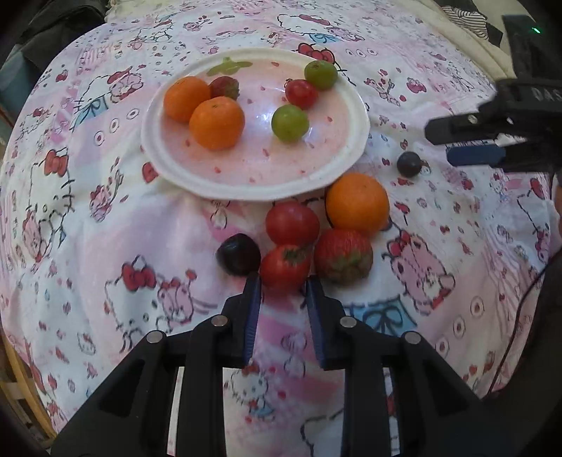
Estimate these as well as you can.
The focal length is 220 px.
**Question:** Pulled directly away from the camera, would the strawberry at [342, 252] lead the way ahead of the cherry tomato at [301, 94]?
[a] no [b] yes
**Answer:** [a]

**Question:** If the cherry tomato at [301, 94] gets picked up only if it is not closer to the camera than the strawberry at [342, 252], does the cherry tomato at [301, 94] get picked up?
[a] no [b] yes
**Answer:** [b]

